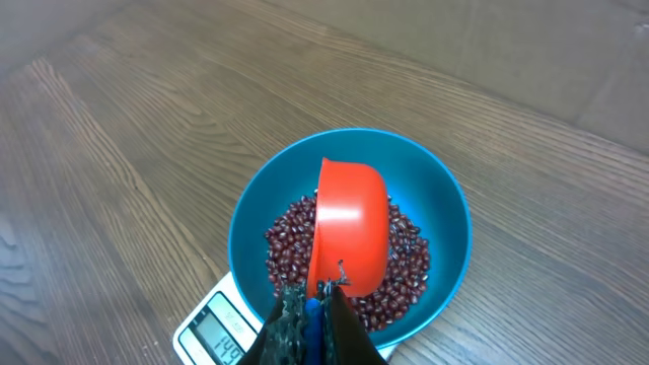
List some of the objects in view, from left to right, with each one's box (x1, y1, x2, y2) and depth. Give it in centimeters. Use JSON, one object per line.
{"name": "white digital kitchen scale", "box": [172, 272, 398, 365], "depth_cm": 28.5}
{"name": "blue bowl", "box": [228, 129, 472, 348], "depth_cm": 26.4}

